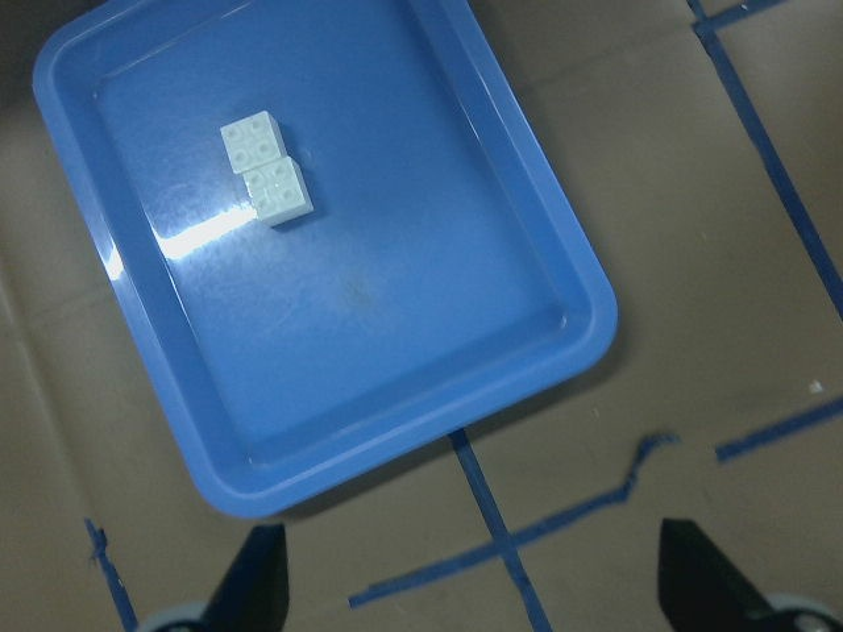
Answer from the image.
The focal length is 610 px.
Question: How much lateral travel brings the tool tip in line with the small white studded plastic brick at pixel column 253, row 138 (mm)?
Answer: Left by 119 millimetres

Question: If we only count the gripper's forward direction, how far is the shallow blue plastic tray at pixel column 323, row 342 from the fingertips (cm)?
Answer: 22.9 centimetres

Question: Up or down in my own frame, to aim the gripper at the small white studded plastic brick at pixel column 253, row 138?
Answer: Up

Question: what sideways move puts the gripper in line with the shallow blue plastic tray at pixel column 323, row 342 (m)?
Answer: Left by 0.076 metres

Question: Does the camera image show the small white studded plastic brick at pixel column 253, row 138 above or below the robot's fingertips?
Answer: Above

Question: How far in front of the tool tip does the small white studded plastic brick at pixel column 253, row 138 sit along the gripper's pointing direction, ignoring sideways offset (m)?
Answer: 0.237 metres

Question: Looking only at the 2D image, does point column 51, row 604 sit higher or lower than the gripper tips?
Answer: Lower

